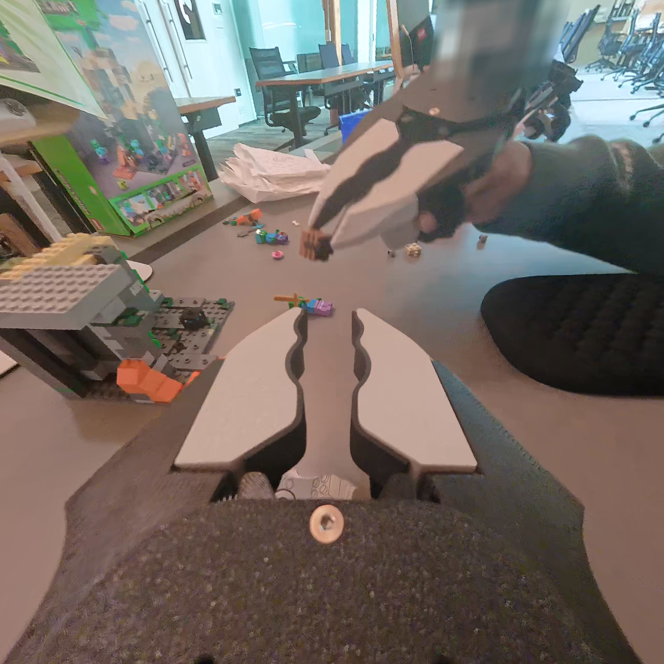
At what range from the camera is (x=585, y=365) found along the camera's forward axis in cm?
19.6

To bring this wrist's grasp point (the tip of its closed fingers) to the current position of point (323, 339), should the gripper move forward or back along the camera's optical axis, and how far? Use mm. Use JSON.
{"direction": "forward", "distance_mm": 115}

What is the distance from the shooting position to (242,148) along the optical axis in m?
0.58

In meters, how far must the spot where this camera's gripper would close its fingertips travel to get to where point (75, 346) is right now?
0.20

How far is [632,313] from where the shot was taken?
226 mm

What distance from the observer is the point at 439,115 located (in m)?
0.17

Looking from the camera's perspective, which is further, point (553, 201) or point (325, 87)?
point (325, 87)

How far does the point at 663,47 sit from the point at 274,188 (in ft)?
21.05

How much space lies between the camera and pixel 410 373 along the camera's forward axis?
0.09 metres

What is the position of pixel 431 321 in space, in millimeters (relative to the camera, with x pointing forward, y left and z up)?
(265, -95, 10)

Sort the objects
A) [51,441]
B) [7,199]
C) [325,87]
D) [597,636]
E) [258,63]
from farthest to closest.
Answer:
[258,63] → [325,87] → [7,199] → [51,441] → [597,636]

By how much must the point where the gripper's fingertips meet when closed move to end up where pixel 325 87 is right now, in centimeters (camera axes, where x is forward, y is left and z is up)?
(253.5, 6.0, 234.0)

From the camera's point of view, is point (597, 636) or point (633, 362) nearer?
point (597, 636)

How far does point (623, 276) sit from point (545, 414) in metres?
0.17

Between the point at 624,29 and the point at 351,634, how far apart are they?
7.56 m

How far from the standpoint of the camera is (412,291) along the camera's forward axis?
30.1cm

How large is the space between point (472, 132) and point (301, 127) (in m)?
3.39

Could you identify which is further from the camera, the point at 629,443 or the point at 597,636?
the point at 629,443

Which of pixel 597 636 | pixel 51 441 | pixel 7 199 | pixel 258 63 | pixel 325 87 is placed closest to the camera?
pixel 597 636

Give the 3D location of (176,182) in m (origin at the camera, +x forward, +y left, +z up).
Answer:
(0.488, 0.272, 0.262)

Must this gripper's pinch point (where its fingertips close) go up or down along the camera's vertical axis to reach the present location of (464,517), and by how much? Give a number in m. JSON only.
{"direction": "down", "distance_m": 0.043}

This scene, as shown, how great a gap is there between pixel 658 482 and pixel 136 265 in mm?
530

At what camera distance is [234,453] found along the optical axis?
2.52 inches

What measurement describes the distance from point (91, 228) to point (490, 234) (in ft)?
6.72

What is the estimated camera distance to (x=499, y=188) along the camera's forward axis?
208mm

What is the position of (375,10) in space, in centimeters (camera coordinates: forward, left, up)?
(475.4, -74.1, 549.1)

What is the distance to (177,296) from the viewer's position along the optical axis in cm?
32.6
